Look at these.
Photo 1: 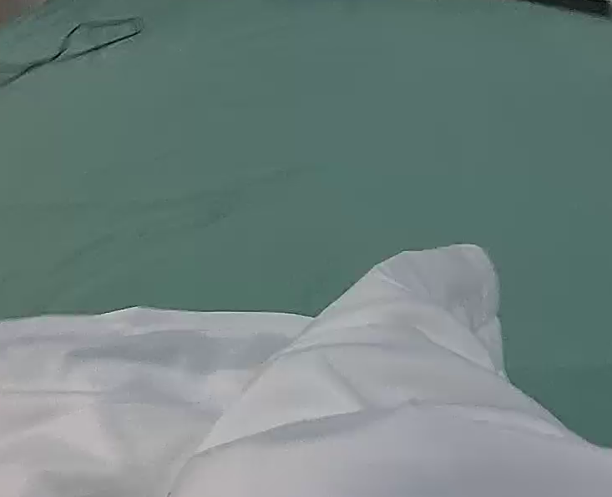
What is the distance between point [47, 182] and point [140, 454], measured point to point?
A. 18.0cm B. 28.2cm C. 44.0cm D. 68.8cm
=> B. 28.2cm
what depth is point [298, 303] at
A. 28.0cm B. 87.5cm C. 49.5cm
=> A. 28.0cm
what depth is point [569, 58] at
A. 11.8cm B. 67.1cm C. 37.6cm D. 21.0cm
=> B. 67.1cm
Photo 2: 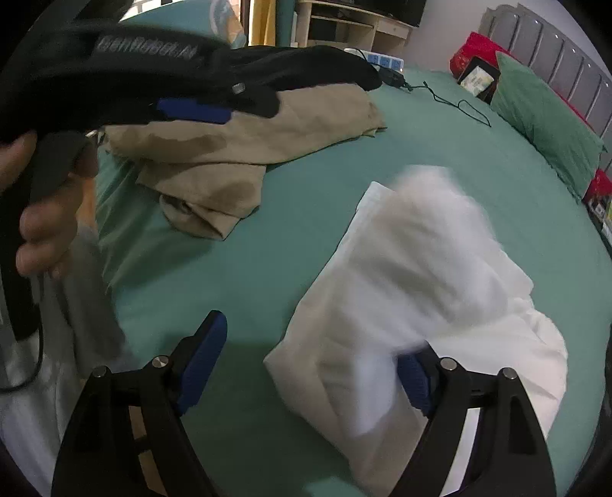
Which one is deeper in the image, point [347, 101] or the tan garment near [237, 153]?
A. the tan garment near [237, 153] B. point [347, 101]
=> B. point [347, 101]
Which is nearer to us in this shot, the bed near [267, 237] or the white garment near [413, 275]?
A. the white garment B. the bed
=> A. the white garment
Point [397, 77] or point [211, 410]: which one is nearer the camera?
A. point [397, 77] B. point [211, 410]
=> B. point [211, 410]
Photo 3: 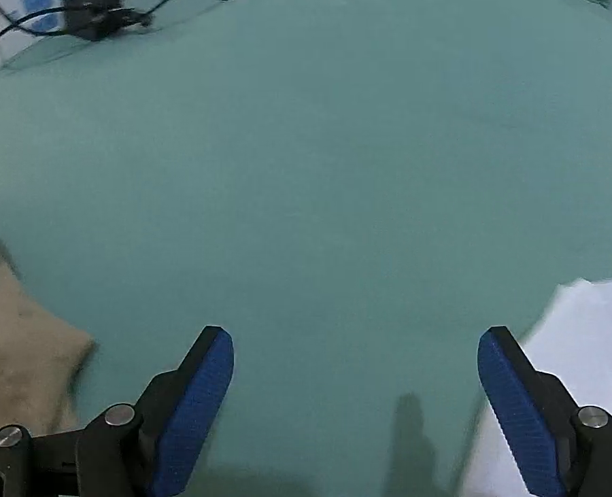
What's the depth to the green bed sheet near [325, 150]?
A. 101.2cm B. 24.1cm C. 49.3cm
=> B. 24.1cm
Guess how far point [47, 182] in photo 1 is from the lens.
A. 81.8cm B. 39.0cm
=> B. 39.0cm
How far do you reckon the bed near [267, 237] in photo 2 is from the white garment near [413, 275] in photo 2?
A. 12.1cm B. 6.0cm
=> A. 12.1cm
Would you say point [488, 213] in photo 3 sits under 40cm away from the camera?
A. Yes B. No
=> A. Yes
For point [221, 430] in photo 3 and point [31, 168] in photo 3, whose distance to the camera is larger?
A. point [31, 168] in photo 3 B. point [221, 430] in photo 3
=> A. point [31, 168] in photo 3
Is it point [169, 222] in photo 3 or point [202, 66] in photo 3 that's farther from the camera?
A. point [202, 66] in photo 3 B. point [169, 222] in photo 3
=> A. point [202, 66] in photo 3
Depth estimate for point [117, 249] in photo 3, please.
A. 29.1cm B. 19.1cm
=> B. 19.1cm
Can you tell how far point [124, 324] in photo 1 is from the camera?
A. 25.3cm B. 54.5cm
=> A. 25.3cm
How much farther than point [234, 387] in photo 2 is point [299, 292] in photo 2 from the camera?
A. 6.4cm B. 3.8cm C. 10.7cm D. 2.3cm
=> B. 3.8cm
